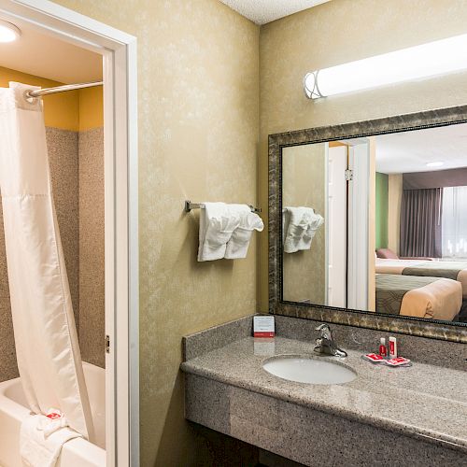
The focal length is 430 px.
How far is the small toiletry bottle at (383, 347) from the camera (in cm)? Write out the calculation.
Edge pixels: (382, 337), (383, 357)
Actual span: about 9.0 cm
Apparent span = sqrt((383 - 382)^2 + (357 - 337)^2) = 20 px
Distance from the camera = focal length * actual span / apparent span = 430 * 9.0 / 20 = 193.5 cm
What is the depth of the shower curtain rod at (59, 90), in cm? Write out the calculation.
Edge pixels: (25, 94), (103, 82)
Actual span: about 36.8 cm
Apparent span = sqrt((103 - 25)^2 + (94 - 82)^2) = 79 px
Distance from the camera = focal length * actual span / apparent span = 430 * 36.8 / 79 = 200.3 cm
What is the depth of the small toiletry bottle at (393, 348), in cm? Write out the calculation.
Edge pixels: (392, 336), (393, 358)
Actual span: about 9.3 cm
Apparent span = sqrt((393 - 392)^2 + (358 - 336)^2) = 22 px
Distance from the camera = focal length * actual span / apparent span = 430 * 9.3 / 22 = 181.8 cm
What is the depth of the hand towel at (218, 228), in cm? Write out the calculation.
Edge pixels: (219, 202), (216, 260)
Actual span: about 25.7 cm
Apparent span = sqrt((219 - 216)^2 + (260 - 202)^2) = 58 px
Distance from the camera = focal length * actual span / apparent span = 430 * 25.7 / 58 = 190.5 cm
